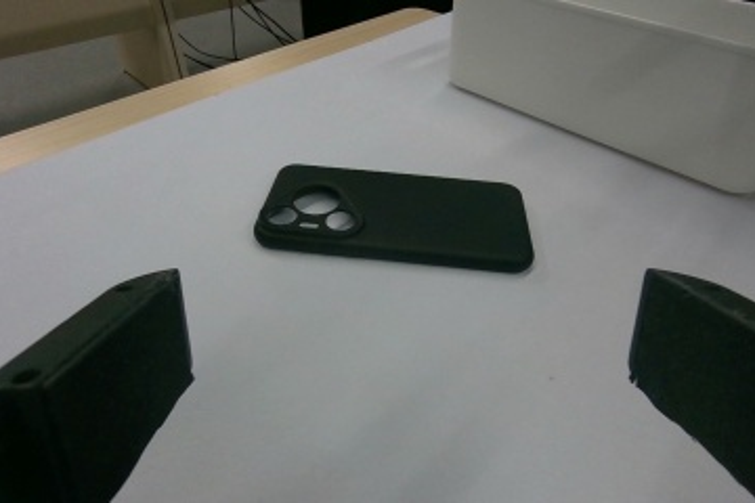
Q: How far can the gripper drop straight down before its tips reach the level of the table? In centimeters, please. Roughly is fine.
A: 11 cm
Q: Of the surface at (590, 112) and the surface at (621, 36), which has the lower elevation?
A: The surface at (590, 112)
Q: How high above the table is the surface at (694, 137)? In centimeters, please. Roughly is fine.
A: 4 cm
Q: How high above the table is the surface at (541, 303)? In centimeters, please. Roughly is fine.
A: 0 cm
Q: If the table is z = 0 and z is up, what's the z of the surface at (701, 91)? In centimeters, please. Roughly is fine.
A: 7 cm
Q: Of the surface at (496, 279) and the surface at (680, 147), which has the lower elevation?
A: The surface at (496, 279)
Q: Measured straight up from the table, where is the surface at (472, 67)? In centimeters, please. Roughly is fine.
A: 3 cm
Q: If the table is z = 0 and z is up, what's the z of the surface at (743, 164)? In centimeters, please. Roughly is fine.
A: 3 cm
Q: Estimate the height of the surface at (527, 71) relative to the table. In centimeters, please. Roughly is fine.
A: 4 cm
